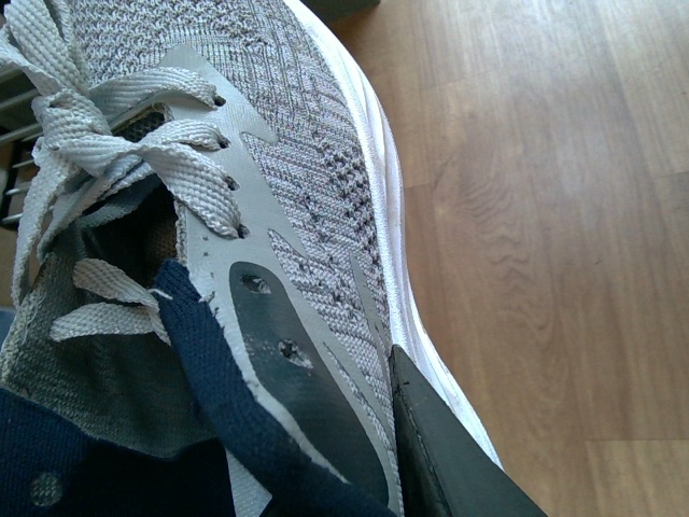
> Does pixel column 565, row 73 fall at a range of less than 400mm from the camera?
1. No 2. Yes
1
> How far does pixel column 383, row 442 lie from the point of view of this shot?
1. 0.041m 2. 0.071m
2
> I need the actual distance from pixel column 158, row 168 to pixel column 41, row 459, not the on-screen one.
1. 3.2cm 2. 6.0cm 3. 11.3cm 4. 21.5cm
2
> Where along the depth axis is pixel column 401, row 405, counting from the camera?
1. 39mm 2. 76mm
2
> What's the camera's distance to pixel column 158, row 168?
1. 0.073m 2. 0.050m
1
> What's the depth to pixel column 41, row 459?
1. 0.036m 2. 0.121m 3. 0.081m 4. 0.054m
3
